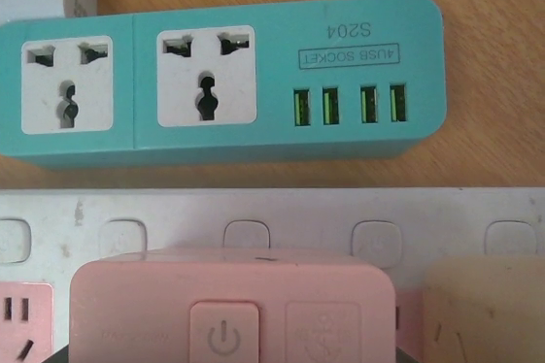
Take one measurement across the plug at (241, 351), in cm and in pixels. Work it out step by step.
Physical size ~ 5.9 cm
Endpoints: (69, 351), (394, 351)
Size in pixels = 394 - 69 = 325 px
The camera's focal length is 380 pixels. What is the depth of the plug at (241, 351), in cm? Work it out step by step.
Distance from the camera = focal length * physical size / size in pixels = 380 * 5.9 / 325 = 6.9 cm
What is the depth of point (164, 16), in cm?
13.0
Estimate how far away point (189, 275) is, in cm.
6.9
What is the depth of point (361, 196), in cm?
12.4
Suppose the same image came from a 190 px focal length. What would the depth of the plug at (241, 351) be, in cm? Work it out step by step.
Distance from the camera = focal length * physical size / size in pixels = 190 * 5.9 / 325 = 3.4 cm
